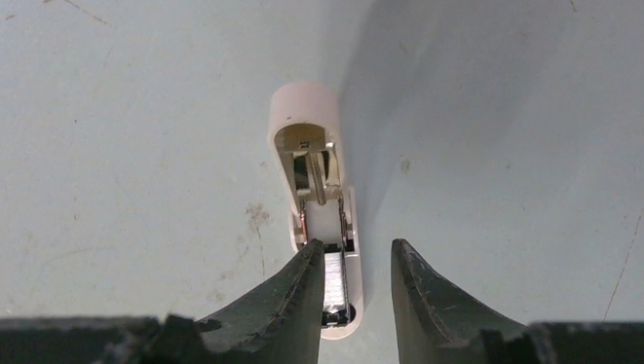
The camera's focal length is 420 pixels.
Is it the case that the surface at (525, 242) is closer to the camera than the surface at (235, 339)? Format: JSON
=> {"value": false}
Find the real distance, not the image one, between the surface at (106, 167) and the surface at (25, 5). [inches] Format: JSON
=> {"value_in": 3.3}
Report the depth value at the surface at (284, 109). [inches] Format: JSON
=> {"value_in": 5.0}
Estimate depth: the surface at (106, 167). [inches] Format: JSON
=> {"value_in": 7.9}
I need the actual distance from the surface at (235, 339) to the surface at (284, 109), not the on-screen one. [inches] Format: JSON
=> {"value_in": 2.9}
What is the distance between the camera and the surface at (215, 143)? [inches] Format: JSON
=> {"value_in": 7.7}
Guess how far the surface at (25, 5) is from the lens. [inches] Format: JSON
=> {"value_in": 8.1}
